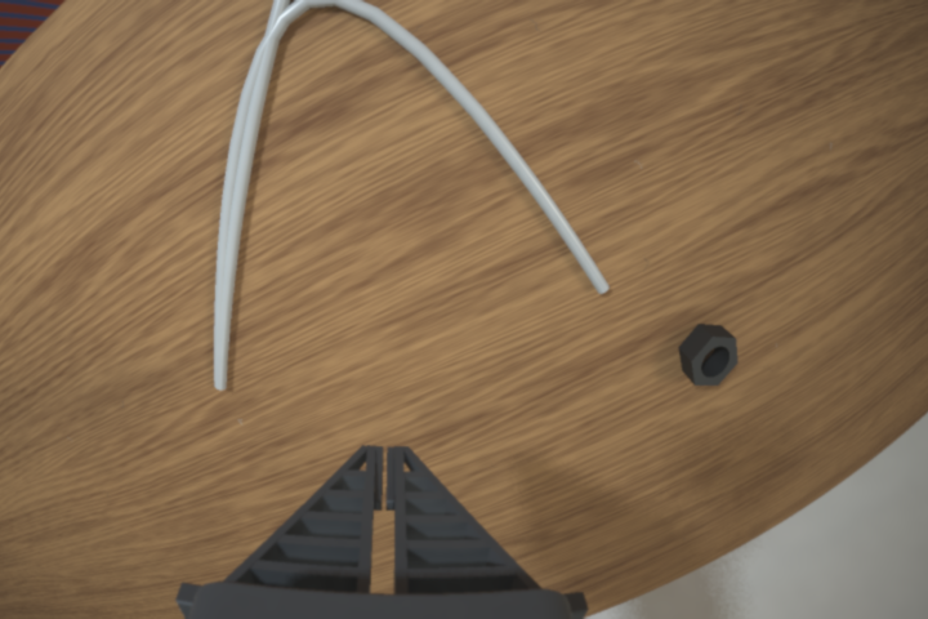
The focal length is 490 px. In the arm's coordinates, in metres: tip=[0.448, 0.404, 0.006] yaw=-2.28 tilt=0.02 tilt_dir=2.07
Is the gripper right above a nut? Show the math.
Nut: at (714, 361)
Where the gripper would land: (390, 316)
Offset right in the picture ≈ 0.195 m
Offset up in the picture ≈ -0.022 m
Picture right, in the arm's axes = (cos(yaw), sin(yaw)) = (cos(-2.28), sin(-2.28)) = (-0.651, -0.759)
Picture up, in the arm's axes = (-sin(yaw), cos(yaw)) = (0.759, -0.651)
Move = offset right × picture right + offset up × picture up = 0.195 × (-0.651, -0.759) + (-0.022) × (0.759, -0.651) = (-0.144, -0.134) m
Goal = tip + move = (0.448, 0.404) + (-0.144, -0.134) = (0.304, 0.270) m
Length of the move = √((-0.144)² + (-0.134)²) = 0.197 m
Lined up (within 0.02 m)? 0.197 ≥ 0.02, so no
